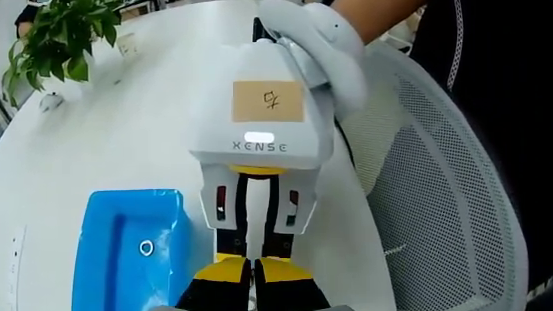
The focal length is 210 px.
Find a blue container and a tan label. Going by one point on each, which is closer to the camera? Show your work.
Blue container: at (130, 271), depth ≈ 18.9 cm
Tan label: at (261, 101), depth ≈ 7.6 cm
Compare the depths: 7.6 < 18.9
Answer: tan label
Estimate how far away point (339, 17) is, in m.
0.066
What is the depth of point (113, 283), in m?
0.177
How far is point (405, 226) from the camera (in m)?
0.230
